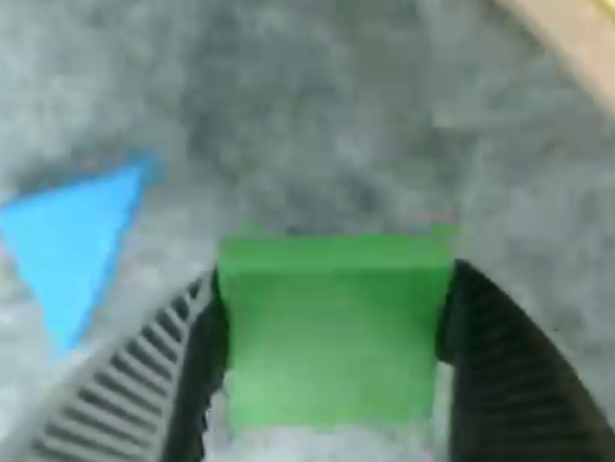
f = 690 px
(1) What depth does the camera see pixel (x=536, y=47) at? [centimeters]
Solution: 11.7
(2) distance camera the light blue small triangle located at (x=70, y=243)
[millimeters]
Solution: 131
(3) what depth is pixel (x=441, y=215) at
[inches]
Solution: 5.1
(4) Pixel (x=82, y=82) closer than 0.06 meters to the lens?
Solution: no
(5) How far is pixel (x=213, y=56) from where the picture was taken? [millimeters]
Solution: 118
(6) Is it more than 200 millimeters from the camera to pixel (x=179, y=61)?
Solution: no
